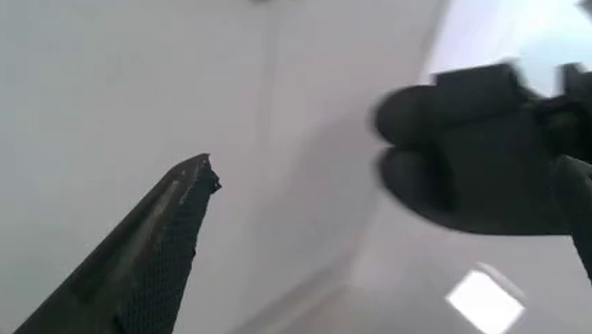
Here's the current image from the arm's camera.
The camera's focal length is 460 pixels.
the spot at pixel (455,329) range from camera - 96.4 centimeters.
sensor-to-spot at pixel (229,281) distance - 63.3 centimeters.
farther item, the spot at pixel (200,103) vs the spot at pixel (393,38) - The spot at pixel (393,38).
the spot at pixel (149,125) camera distance - 39.2 centimeters.
depth at the spot at pixel (387,32) - 58.7 centimeters.
